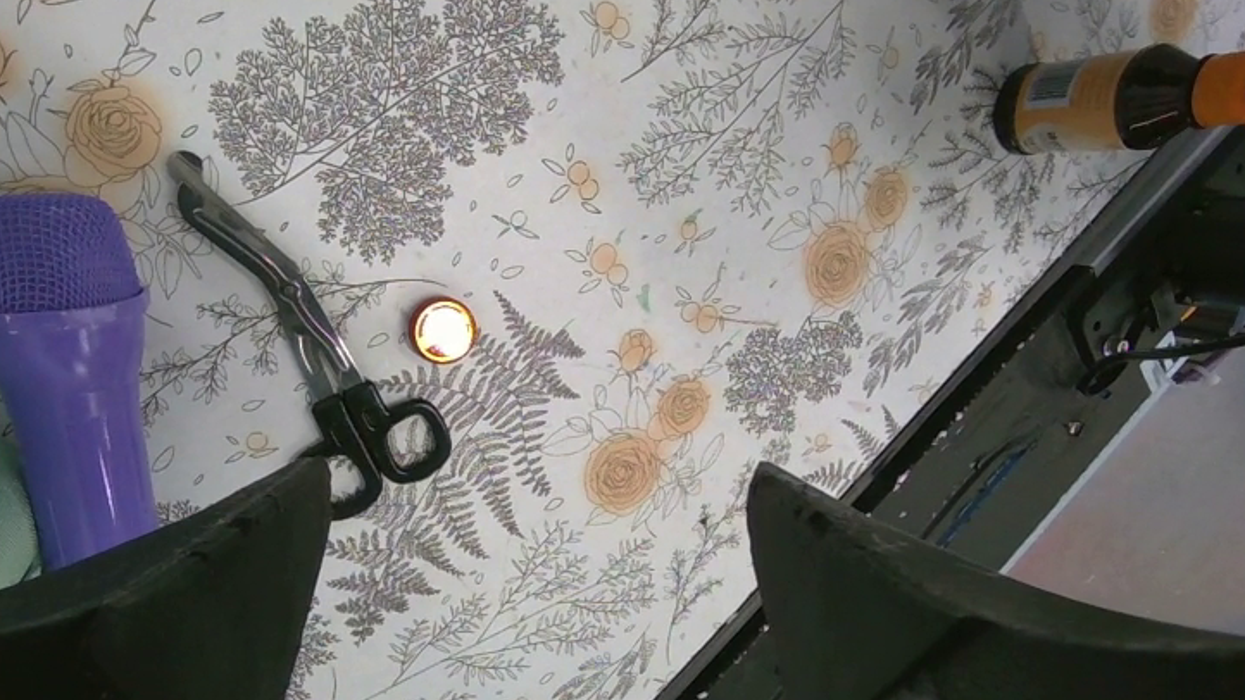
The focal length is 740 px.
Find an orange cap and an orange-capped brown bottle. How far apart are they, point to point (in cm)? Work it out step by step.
Orange cap: pixel (1232, 81), depth ≈ 29.5 cm
Orange-capped brown bottle: pixel (1106, 102), depth ≈ 32.9 cm
Gap in the image plane ≈ 2.5 cm
Depth gap = 32.9 − 29.5 = 3.4 cm
Straight-line distance = √(gap in the image plane² + depth gap²) = √(2.5² + 3.4²) = 4.2 cm
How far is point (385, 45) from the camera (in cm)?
26.1
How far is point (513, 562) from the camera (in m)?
0.331
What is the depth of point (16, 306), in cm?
19.8
